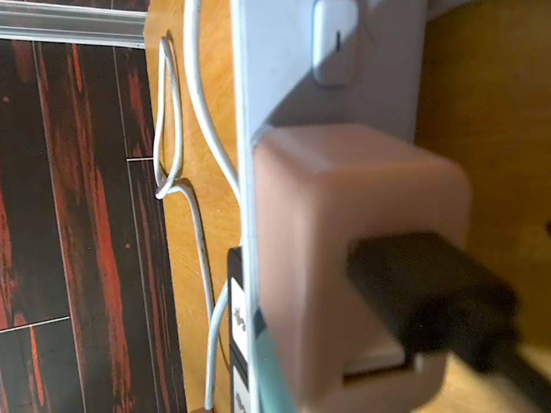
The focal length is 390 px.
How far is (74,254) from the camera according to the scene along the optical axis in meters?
0.623

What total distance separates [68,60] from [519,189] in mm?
688

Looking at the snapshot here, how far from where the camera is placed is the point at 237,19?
0.254 feet

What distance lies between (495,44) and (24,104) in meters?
0.674

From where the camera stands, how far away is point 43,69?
0.604 meters

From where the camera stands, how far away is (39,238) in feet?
1.977

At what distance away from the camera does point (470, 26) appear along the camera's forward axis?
9.2 centimetres

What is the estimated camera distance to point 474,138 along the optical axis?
93 mm

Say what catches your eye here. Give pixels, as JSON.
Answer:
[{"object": "pink charger", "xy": [347, 239]}, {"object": "black USB plug", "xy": [424, 293]}]

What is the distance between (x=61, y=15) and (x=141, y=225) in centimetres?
31.7

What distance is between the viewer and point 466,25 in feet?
0.303

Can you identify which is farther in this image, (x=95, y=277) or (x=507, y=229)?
(x=95, y=277)

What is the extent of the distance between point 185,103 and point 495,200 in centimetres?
32.4

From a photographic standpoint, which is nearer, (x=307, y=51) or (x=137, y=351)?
(x=307, y=51)

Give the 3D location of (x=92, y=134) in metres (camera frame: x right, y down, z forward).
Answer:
(-0.297, -0.107, 0.633)

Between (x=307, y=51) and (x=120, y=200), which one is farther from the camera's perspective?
(x=120, y=200)

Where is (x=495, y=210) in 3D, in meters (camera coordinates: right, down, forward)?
(0.052, 0.001, 0.090)

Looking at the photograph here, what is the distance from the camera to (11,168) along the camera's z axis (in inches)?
23.12
